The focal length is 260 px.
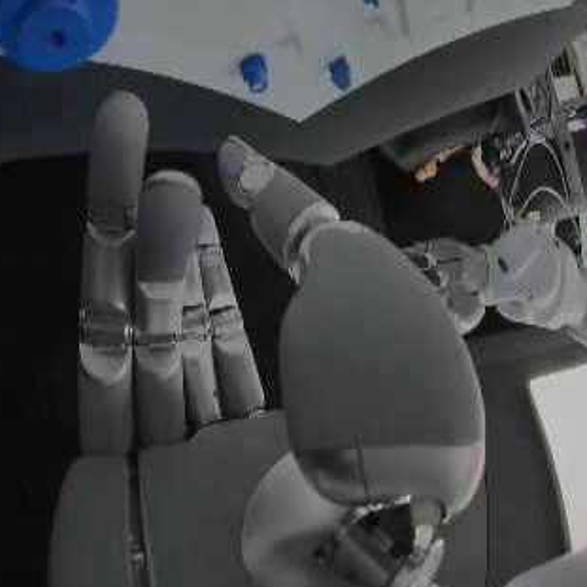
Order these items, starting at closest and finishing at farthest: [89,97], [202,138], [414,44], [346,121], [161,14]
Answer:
[161,14] → [89,97] → [414,44] → [202,138] → [346,121]

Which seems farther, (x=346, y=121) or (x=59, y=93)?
(x=346, y=121)

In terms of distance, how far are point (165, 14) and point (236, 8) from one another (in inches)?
1.72

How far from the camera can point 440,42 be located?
0.649 ft

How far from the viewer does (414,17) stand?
15.2 cm

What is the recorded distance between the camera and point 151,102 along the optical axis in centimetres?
16.6

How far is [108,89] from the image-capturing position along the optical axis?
12.6 centimetres

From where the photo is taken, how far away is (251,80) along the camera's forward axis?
16.5cm

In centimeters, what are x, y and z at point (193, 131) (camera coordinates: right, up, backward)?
(-11.1, 14.6, -24.6)

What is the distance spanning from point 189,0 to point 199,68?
61mm

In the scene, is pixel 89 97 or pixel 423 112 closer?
pixel 89 97

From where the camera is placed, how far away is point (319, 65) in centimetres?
20.2

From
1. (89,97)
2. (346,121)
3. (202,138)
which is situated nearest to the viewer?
(89,97)

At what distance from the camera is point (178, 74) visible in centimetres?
14.6

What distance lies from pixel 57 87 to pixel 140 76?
0.06 metres

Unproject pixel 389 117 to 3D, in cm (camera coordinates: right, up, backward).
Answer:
(20.0, 27.7, -44.3)

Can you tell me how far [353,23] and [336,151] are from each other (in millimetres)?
443

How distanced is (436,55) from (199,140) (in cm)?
31.8

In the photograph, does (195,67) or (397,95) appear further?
(397,95)

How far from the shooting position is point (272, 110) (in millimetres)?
261

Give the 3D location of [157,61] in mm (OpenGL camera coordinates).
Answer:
(-89, 124, -124)

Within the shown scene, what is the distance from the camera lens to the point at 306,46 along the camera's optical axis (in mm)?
169

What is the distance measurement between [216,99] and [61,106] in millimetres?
139
